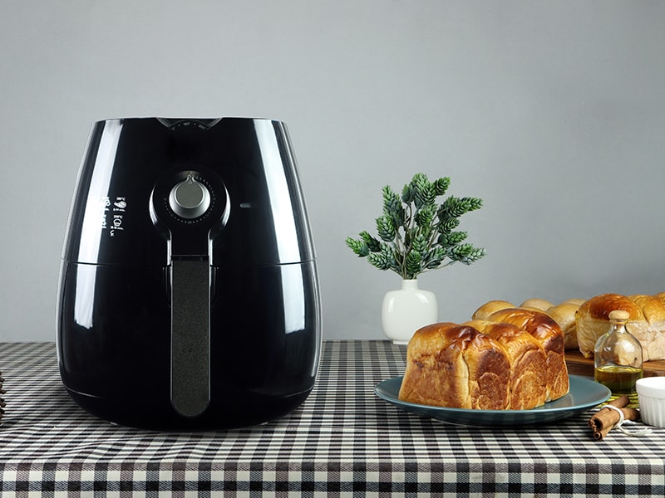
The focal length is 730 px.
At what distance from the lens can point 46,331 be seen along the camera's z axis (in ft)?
8.09

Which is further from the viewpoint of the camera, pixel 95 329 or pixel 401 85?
pixel 401 85

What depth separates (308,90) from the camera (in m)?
2.31

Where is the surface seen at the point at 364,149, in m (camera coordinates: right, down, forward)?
(0.10, -0.32, 2.33)

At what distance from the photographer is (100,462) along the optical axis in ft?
1.85

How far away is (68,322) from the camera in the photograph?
25.7 inches

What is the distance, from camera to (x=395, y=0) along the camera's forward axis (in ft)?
7.46

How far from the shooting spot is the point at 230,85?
232 centimetres

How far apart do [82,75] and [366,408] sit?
1963 millimetres

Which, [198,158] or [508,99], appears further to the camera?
[508,99]

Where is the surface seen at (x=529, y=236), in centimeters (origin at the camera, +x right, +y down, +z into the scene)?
(64, -4, 236)

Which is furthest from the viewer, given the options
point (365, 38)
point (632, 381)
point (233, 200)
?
point (365, 38)

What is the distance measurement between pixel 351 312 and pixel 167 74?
0.98 metres

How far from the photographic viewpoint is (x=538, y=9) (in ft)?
7.47

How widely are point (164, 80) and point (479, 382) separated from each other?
191cm

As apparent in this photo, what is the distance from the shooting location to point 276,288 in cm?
64

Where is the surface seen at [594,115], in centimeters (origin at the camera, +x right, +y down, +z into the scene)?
(83, -42, 231)

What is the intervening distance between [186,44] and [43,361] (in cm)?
153

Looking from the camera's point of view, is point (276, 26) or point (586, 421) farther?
point (276, 26)

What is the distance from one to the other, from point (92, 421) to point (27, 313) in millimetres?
1932

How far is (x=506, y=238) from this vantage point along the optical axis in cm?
236

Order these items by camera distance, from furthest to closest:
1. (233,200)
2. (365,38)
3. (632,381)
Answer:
1. (365,38)
2. (632,381)
3. (233,200)

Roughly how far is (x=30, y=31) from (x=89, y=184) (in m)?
1.96
